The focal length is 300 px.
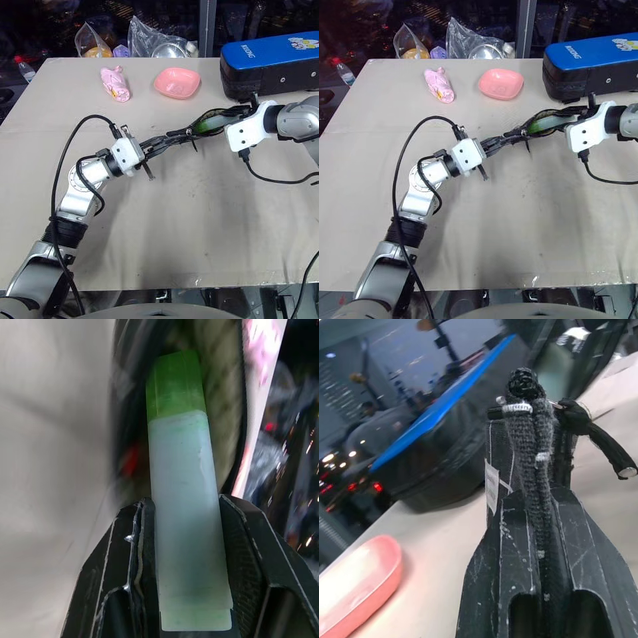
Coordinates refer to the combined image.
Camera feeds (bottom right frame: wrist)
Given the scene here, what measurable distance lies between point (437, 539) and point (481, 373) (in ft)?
0.846

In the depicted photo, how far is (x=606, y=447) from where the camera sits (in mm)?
106

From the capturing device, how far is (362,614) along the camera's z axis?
316 millimetres

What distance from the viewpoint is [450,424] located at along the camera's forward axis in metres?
0.397

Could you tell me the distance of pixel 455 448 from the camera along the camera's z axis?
396mm

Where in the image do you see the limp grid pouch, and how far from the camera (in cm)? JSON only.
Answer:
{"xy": [526, 443], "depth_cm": 7.2}

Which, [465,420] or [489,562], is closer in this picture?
[489,562]

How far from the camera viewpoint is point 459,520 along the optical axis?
0.407 metres

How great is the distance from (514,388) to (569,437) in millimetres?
41

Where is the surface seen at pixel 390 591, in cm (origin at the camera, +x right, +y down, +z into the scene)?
(-9.4, 12.1, 33.3)

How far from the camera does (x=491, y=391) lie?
1.527 ft

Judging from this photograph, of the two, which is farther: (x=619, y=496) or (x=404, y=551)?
(x=404, y=551)

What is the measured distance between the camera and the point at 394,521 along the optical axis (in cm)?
55.3

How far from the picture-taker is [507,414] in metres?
0.076

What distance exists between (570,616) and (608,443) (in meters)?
0.067

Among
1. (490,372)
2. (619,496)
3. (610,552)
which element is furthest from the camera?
(490,372)

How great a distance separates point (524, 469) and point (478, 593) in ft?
0.097

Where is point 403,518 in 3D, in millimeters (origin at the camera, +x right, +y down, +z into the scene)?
(-129, 70, 537)
